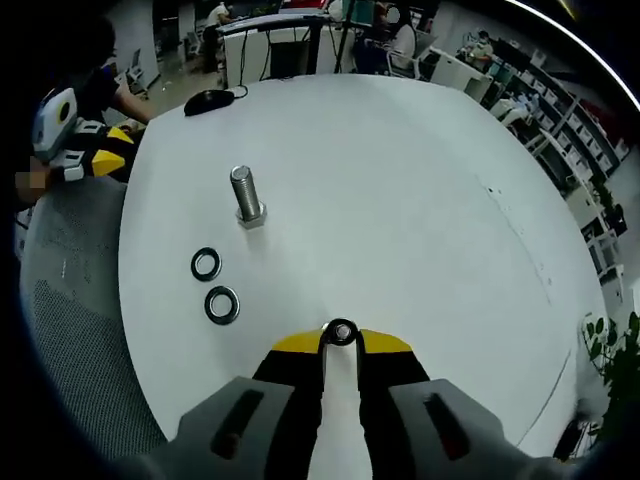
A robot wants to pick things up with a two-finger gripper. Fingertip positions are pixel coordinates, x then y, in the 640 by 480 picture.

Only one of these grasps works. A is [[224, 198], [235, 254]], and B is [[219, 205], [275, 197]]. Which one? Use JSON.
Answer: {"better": "B", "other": "slips"}

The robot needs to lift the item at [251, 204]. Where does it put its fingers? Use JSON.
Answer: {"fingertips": [[214, 203], [278, 184]]}

